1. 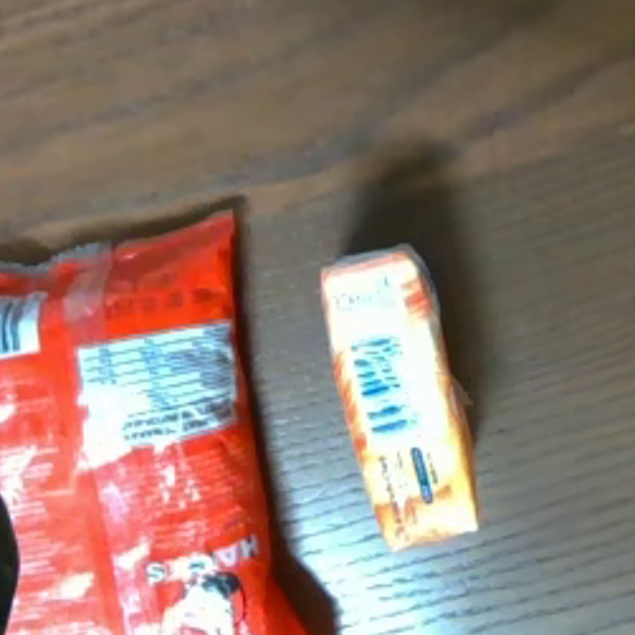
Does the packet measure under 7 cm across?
yes
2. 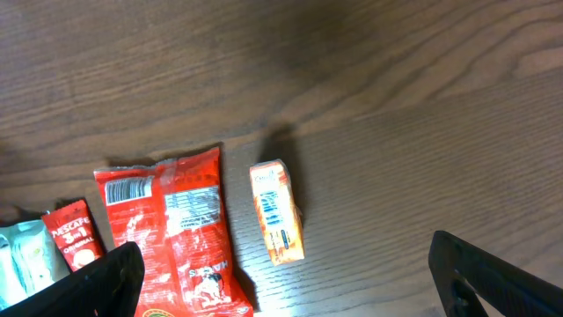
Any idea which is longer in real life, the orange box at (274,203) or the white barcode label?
the orange box
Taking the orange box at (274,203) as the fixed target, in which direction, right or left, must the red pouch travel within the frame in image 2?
right
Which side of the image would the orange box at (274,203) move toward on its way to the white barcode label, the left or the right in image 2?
left
